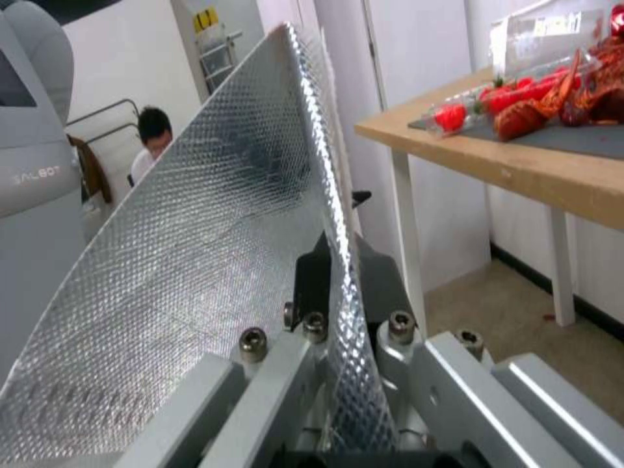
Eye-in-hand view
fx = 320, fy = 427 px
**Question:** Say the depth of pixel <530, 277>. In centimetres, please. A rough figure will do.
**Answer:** It's roughly 131 cm from the lens.

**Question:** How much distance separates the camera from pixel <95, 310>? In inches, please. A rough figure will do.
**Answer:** 6 in.

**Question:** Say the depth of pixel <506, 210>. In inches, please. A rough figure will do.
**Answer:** That's 54 in.

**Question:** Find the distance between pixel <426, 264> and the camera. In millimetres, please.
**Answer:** Somewhere near 1487 mm.

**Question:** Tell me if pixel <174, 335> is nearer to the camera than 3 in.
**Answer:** no

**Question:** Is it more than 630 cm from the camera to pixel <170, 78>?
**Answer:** no

